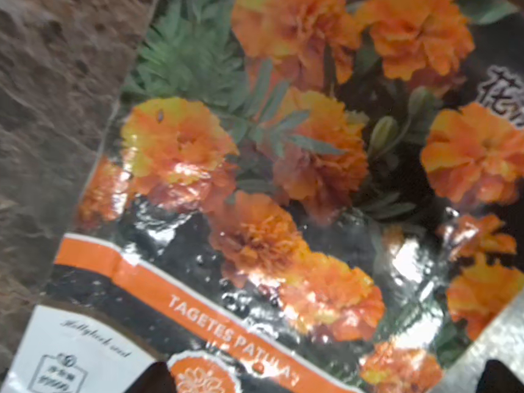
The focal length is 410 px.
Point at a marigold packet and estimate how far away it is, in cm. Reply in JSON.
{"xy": [362, 139], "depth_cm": 10.1}
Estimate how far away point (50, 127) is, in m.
0.115
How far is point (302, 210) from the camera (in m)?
0.108
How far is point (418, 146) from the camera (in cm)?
10.0
